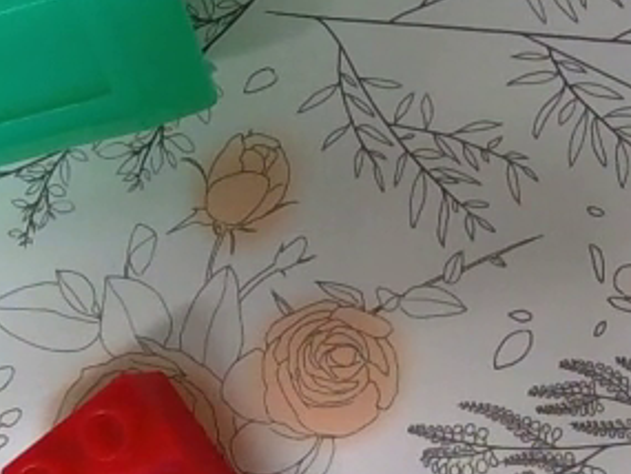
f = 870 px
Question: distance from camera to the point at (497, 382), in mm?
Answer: 158 mm.

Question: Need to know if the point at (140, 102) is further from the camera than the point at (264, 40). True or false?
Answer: False.

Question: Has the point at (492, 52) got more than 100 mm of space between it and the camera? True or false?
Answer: True.

